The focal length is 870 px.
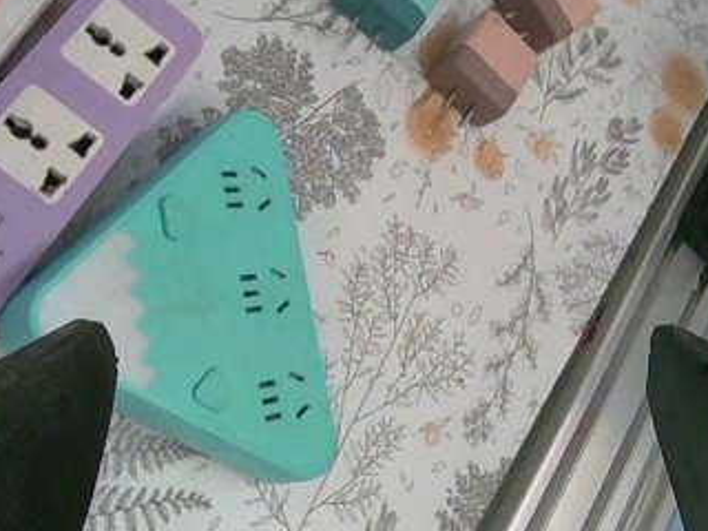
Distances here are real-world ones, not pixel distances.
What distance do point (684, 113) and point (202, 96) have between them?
0.316 m

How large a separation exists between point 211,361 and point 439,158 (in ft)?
0.575

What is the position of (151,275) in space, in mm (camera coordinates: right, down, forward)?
(-73, 3, 314)

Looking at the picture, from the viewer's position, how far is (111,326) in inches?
11.83

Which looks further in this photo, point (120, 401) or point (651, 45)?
point (651, 45)

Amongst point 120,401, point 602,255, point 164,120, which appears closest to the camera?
point 120,401

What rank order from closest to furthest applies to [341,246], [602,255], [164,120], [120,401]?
[120,401], [164,120], [341,246], [602,255]

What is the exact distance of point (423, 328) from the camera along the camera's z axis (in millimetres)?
416

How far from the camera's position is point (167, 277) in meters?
0.318

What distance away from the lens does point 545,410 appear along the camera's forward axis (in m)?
0.445

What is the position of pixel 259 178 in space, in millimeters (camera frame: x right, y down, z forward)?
(-38, -36, 353)

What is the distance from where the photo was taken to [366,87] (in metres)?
0.425

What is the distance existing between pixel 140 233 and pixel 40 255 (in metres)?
0.035

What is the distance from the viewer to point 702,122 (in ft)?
1.806

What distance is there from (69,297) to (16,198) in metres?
0.045

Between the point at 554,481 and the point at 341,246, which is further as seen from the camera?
the point at 554,481

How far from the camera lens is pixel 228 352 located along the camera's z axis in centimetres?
32.9

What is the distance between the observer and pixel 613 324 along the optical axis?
0.479 metres

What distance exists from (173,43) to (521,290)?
0.707ft

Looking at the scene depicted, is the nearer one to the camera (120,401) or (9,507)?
(9,507)

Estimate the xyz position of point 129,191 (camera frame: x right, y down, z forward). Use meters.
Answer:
(-0.092, -0.031, 0.358)

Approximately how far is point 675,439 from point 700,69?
18.95 inches

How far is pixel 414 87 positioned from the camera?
43.9 centimetres
